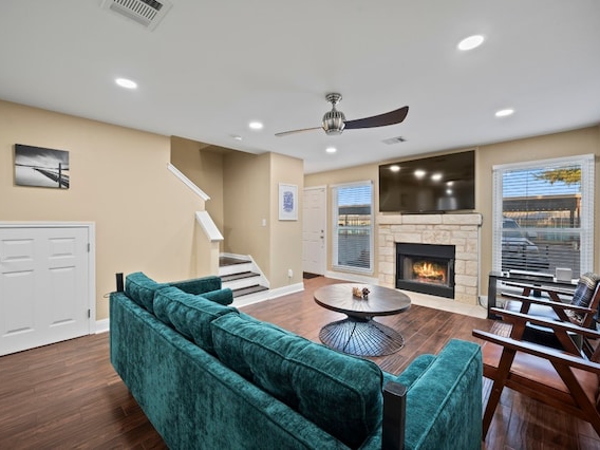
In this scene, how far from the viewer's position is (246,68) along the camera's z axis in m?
2.26

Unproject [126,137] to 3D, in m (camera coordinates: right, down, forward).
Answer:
(-2.27, -1.14, 3.62)

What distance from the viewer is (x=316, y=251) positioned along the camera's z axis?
6.94 m

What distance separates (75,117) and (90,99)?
0.66 m

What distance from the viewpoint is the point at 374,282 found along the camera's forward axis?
586cm

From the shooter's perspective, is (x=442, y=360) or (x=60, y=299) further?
(x=60, y=299)

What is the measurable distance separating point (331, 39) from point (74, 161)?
318 cm

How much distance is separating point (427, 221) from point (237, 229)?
141 inches

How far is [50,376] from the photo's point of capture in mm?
2445

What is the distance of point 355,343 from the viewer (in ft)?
9.84

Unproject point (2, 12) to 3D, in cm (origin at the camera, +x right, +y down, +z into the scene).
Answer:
(-178, -127, 166)

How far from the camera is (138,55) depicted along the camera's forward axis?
2.08m

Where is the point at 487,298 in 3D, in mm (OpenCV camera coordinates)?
(2887, 1133, 4283)

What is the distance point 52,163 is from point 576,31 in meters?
4.75

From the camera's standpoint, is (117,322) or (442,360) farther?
(117,322)

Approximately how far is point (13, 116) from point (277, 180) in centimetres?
331

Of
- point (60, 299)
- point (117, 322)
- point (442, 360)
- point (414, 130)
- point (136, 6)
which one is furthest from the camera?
point (414, 130)

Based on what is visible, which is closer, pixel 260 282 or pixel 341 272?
pixel 260 282

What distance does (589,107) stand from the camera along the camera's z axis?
2.97 m

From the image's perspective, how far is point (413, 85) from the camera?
2.51 meters

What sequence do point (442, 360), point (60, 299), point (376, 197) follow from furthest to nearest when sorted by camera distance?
point (376, 197)
point (60, 299)
point (442, 360)

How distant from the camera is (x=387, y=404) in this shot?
724mm

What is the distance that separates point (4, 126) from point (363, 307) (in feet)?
13.3
